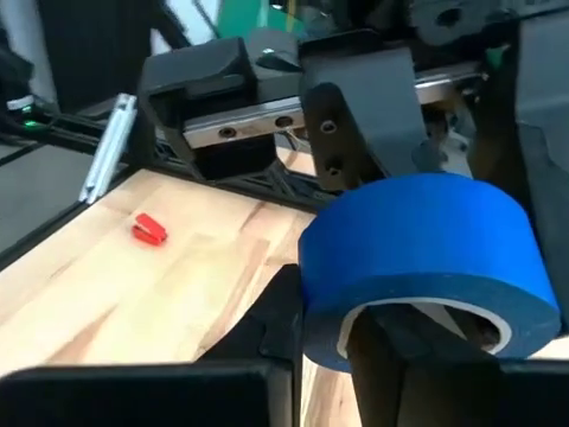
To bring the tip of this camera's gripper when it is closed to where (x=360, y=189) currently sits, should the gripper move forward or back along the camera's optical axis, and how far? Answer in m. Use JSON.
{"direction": "back", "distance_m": 0.020}

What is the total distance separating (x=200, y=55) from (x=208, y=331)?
0.283 metres

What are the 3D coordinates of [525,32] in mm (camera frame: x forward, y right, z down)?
(100, 64, -48)

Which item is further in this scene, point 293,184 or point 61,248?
point 293,184

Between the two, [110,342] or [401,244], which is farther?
[110,342]

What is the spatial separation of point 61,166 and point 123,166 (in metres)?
0.085

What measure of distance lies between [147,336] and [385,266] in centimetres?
31.2

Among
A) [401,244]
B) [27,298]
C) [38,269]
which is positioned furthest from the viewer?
[38,269]

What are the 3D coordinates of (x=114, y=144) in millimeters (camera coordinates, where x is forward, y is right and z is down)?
(513, -226, -92)

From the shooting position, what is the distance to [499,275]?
73 mm

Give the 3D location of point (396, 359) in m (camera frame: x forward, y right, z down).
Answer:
(0.062, 0.018, 0.024)

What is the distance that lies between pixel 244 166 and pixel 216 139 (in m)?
0.029

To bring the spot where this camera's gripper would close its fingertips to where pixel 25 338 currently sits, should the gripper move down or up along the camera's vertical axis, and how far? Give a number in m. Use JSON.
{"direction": "down", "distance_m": 0.086}

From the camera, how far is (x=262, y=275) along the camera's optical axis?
419 millimetres

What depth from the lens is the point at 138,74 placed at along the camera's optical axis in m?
0.495

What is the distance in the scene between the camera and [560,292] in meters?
0.089

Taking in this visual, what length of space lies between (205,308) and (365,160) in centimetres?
28.8

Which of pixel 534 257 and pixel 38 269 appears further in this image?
pixel 38 269

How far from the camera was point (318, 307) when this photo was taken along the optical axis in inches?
3.28

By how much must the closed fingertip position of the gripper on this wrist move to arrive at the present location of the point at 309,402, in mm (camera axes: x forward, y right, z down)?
(195, 8, 131)

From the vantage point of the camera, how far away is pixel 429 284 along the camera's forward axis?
0.245 feet

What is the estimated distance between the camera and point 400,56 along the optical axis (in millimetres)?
103

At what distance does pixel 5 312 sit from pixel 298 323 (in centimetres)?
37.1

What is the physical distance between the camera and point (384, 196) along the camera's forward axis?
3.33 inches

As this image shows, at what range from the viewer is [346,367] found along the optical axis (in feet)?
0.335

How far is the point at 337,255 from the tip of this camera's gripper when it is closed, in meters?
0.026

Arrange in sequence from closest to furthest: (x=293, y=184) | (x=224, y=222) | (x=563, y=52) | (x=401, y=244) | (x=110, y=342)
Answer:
(x=401, y=244), (x=563, y=52), (x=110, y=342), (x=224, y=222), (x=293, y=184)
